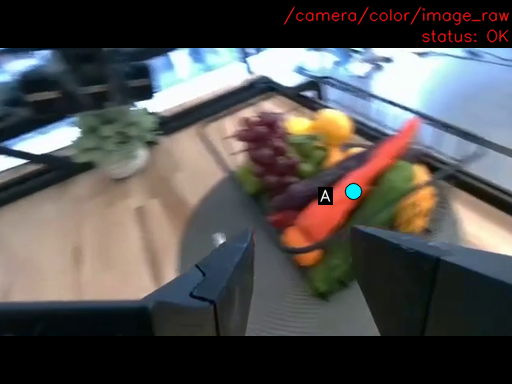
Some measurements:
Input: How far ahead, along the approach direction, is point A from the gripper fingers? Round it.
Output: Approx. 16 cm
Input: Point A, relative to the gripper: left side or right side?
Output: Right
